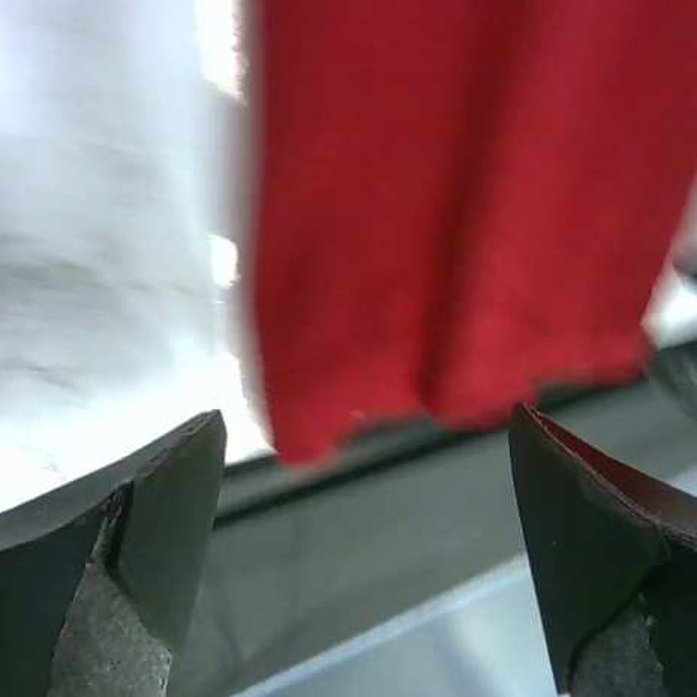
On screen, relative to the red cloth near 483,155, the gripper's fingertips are lower.
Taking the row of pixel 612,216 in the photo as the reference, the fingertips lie below it.
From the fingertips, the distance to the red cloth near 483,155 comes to 0.082 m.
